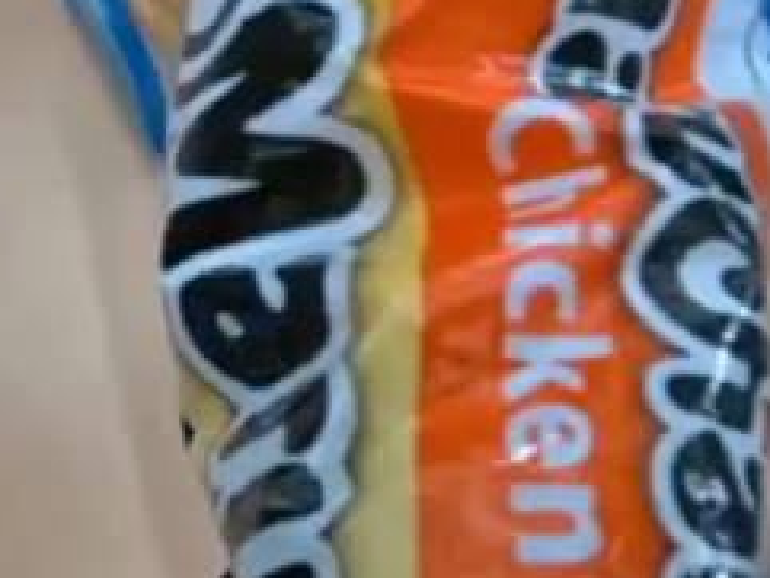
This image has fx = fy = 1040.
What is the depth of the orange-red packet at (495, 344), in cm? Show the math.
Physical size ≈ 3.9 cm
Edges: (174, 344), (768, 344)
Size in the image = 768 − 174 = 594 px
Depth = focal length × physical size ÷ size in the image = 1040 × 3.9 ÷ 594 = 6.8 cm
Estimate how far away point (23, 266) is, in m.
0.311
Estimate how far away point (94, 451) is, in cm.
30.7
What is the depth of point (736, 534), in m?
0.065
